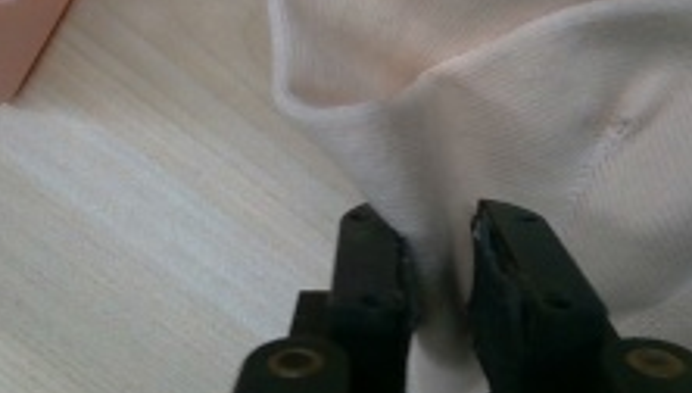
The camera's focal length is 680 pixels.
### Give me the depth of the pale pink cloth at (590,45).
0.087 metres

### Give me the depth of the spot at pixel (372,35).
0.103 metres

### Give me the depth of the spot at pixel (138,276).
0.154 metres

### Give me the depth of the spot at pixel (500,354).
0.081 metres

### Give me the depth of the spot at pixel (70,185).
0.158 metres

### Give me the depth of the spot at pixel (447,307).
0.105 metres

